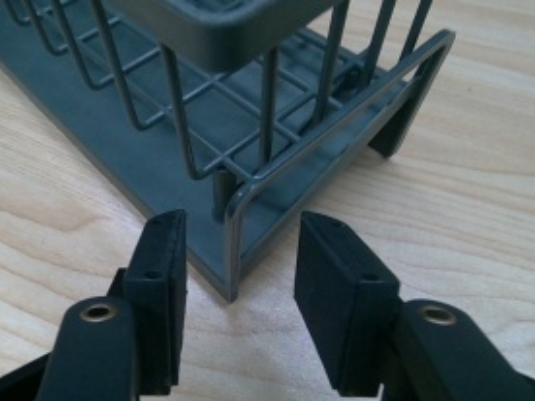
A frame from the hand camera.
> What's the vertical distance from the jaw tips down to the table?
~0.041 meters
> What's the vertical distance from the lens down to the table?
~0.141 meters
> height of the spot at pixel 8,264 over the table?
~0.000 meters
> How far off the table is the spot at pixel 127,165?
~0.016 meters
